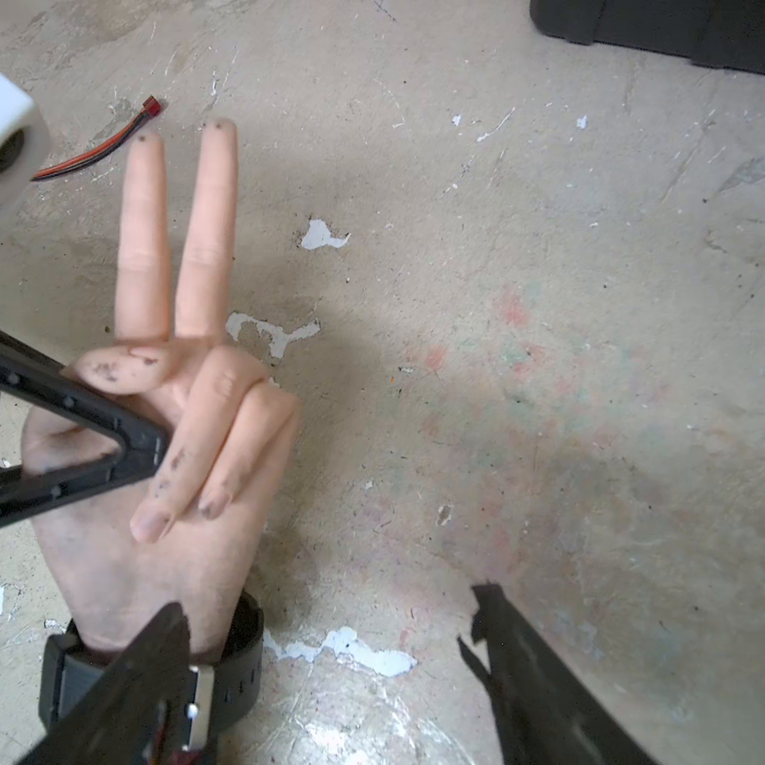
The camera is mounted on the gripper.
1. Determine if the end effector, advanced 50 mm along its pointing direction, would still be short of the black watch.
no
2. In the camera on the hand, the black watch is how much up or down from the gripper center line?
down 81 mm
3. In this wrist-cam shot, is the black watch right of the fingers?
no
